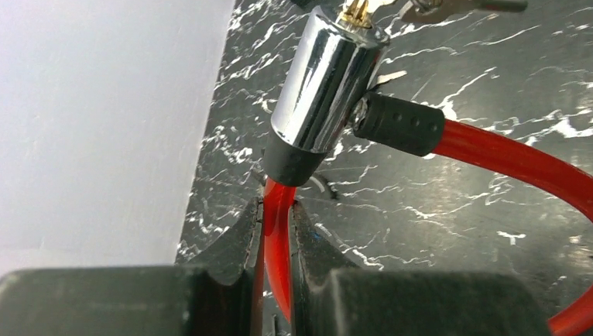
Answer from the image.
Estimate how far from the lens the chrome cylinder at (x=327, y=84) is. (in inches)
I'd say 3.9 in.
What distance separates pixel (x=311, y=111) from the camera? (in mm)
The depth is 103 mm.
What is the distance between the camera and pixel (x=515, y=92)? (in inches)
Maybe 10.2 in.
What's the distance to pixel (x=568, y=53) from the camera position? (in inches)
About 9.4 in.
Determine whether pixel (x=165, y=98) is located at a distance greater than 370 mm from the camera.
Yes
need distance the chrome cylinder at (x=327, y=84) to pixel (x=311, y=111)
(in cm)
1.0 cm or so.
